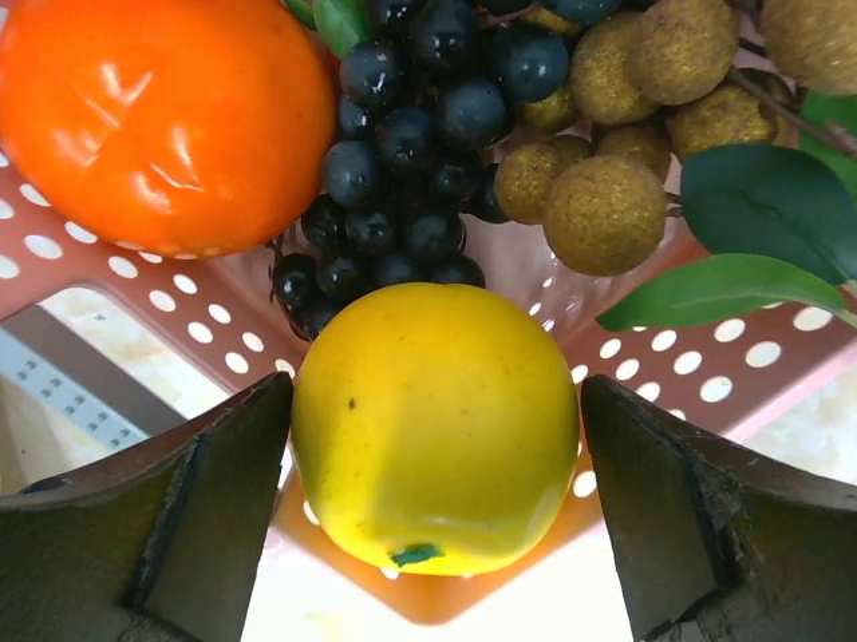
Prompt: Do we move right or left to line up with the orange fruit at (170, 123)? Use a full sentence.
Response: In this image, the orange fruit at (170, 123) sits on the gripper's left.

Prompt: In 3D, how far are the fingertips from the yellow round fruit at (435, 404)? Use a full sentence.
Response: The yellow round fruit at (435, 404) lies roughly 38 mm from the fingertips.

Prompt: How far past the fingertips, in the pointing direction, is the orange fruit at (170, 123)? Use a full sentence.
Response: Projected onto the approach axis, the distance from the fingertips to the orange fruit at (170, 123) comes to 29 mm.

